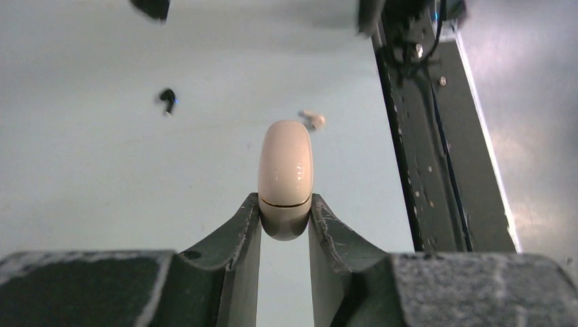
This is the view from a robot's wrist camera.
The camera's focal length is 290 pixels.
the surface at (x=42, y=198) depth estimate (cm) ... 31.4
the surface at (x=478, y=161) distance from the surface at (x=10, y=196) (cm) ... 54.9
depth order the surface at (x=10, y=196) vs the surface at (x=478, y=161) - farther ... surface at (x=478, y=161)
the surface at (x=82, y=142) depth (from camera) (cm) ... 33.5
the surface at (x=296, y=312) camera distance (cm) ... 31.2
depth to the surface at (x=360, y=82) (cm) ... 39.7
